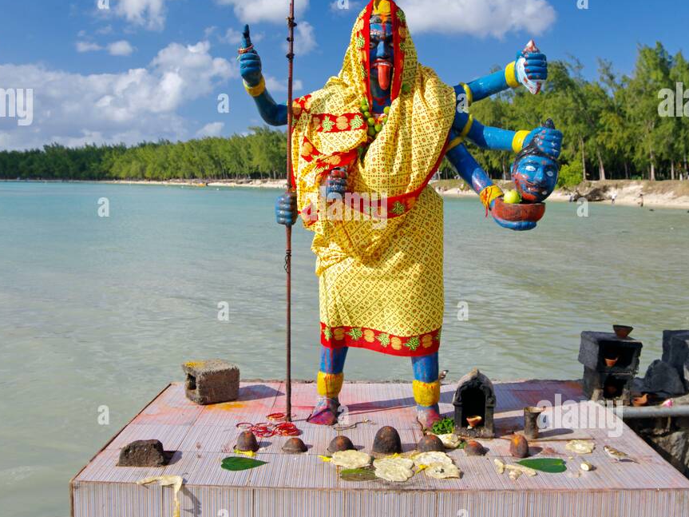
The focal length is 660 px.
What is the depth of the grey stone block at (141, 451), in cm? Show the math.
Edge pixels: (118, 455), (172, 455)
Real size: about 28.7 cm
Size in the image = 172 - 118 = 54 px
Distance = focal length * real size / size in the image = 660 * 28.7 / 54 = 350.8 cm
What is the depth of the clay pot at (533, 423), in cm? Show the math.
Edge pixels: (533, 406), (533, 440)
Real size: about 20.7 cm
Size in the image = 440 - 406 = 34 px
Distance = focal length * real size / size in the image = 660 * 20.7 / 34 = 401.8 cm
